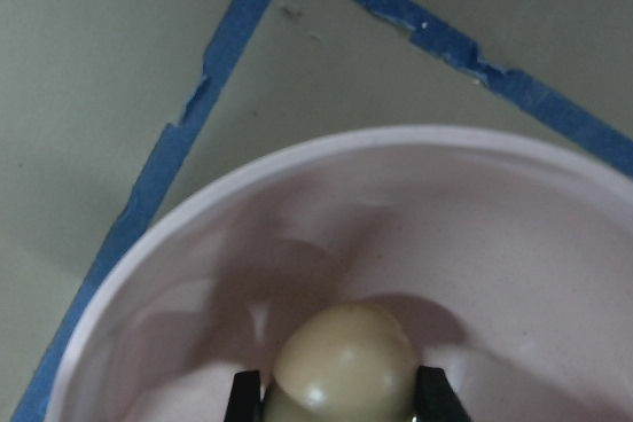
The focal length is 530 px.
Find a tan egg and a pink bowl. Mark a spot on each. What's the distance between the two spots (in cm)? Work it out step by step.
Tan egg: at (344, 393), depth: about 14.0 cm
Pink bowl: at (500, 233), depth: about 14.7 cm
Gap in the image plane: about 6.1 cm
Depth gap = 14.7 - 14.0 = 0.7 cm
Total distance = sqrt(gap in the image plane^2 + depth gap^2) = sqrt(6.1^2 + 0.7^2) = 6.1 cm
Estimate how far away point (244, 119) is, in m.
0.164
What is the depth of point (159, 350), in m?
0.148
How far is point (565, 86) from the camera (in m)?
0.161
